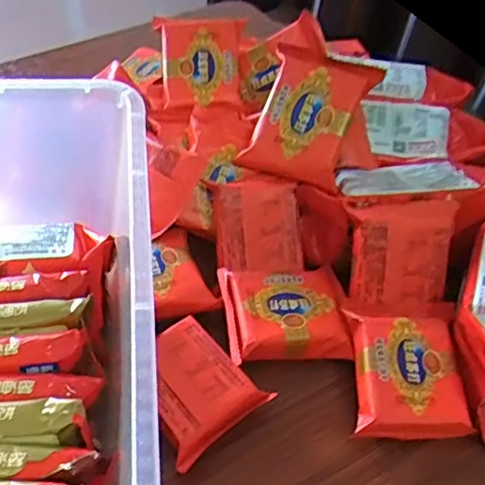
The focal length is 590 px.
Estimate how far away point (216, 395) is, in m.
0.336
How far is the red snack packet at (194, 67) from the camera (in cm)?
44.7
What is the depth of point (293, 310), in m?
0.365
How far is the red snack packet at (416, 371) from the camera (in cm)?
34.8
